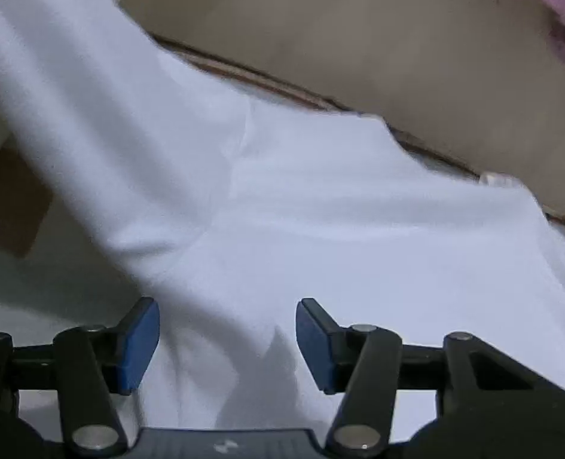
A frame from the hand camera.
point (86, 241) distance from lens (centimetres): 21.6
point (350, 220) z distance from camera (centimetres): 31.3
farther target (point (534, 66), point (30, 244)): point (534, 66)
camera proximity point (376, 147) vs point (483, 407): point (483, 407)
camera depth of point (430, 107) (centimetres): 44.7
